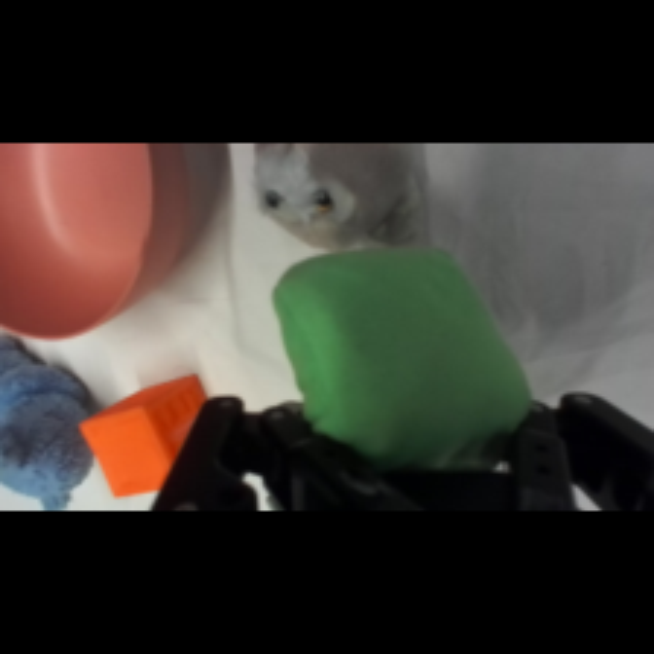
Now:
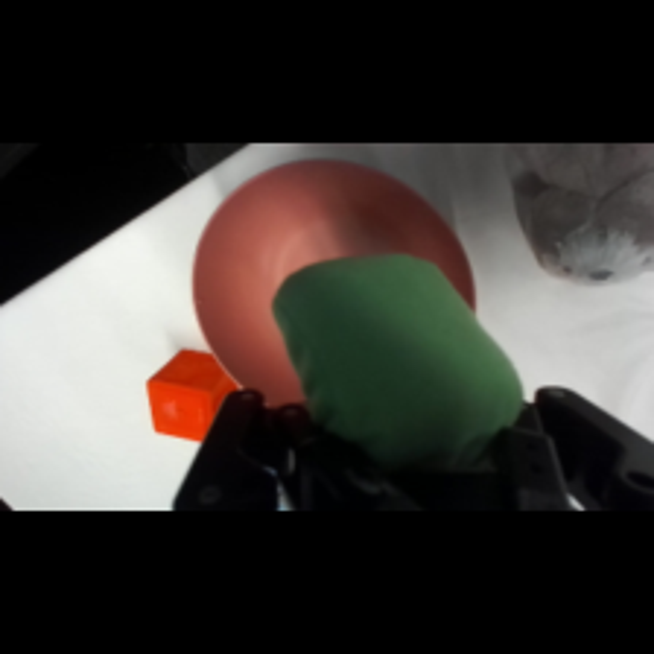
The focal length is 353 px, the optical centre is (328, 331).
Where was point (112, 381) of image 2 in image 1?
out of view
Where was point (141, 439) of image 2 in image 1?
out of view
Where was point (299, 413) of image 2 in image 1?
on the gripper
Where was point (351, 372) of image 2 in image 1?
moved
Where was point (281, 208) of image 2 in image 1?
out of view
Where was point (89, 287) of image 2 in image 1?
out of view
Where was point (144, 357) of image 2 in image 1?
out of view
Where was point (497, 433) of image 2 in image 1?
on the gripper
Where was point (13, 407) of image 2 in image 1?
out of view
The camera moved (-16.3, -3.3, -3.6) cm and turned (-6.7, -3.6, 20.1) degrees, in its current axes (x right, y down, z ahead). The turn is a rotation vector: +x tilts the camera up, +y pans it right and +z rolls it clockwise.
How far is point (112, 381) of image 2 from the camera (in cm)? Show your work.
Match in image 1: out of view, so can't triangulate
Depth ≈ 36.9 cm
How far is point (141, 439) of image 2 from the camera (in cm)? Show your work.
Match in image 1: out of view, so can't triangulate
Depth ≈ 39.9 cm
